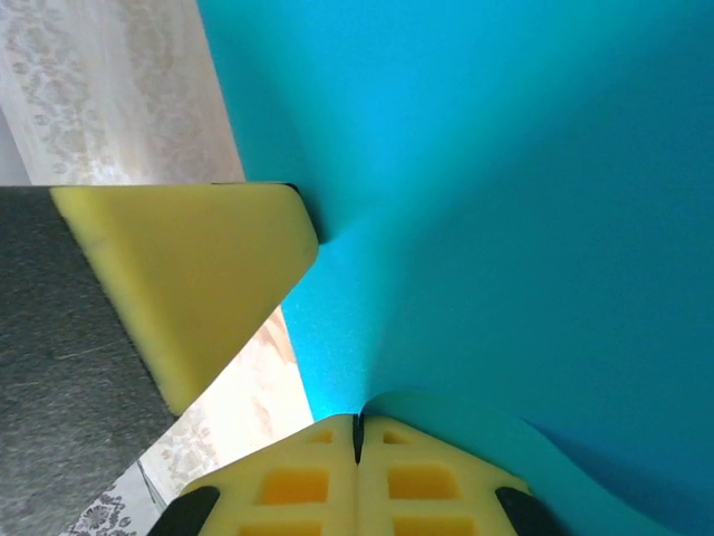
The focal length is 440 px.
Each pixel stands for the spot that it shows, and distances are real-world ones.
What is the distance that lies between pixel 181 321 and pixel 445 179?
0.140 feet

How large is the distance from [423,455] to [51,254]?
2.46 inches

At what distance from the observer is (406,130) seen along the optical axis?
0.064m

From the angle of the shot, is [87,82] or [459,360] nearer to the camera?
[459,360]

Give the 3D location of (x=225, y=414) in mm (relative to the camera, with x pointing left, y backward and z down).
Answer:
(56, -186, 60)

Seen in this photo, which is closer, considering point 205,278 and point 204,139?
point 205,278

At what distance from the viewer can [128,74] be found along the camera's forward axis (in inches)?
5.58

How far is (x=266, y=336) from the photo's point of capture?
126 mm

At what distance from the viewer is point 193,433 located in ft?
0.822

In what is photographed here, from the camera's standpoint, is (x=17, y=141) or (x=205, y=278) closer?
(x=205, y=278)

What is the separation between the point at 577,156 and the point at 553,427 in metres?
0.037

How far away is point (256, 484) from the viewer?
0.066m

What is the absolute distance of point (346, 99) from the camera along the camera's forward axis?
0.232 feet

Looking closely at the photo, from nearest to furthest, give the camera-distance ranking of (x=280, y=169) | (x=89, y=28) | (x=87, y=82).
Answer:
(x=280, y=169)
(x=89, y=28)
(x=87, y=82)

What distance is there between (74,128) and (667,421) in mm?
275

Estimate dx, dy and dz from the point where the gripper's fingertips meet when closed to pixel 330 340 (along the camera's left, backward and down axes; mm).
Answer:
(7, -6, -20)

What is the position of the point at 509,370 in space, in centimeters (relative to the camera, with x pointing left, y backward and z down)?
(-2.2, -6.4, 1.4)

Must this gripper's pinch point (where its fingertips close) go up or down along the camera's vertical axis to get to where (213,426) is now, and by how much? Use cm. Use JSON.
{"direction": "down", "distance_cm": 3.8}

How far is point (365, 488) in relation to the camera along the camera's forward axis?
2.49 inches

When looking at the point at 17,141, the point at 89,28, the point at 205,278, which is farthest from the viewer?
the point at 17,141

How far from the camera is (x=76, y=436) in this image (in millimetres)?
59

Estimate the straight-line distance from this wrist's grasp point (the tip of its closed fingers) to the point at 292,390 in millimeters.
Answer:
36

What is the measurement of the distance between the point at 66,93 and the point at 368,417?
22.9 cm

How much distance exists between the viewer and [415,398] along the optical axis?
8.3 centimetres

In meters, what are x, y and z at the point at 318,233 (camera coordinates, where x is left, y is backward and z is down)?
(0.008, -0.089, -0.008)

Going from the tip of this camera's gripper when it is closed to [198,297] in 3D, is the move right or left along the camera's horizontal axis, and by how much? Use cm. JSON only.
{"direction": "left", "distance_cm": 2.4}
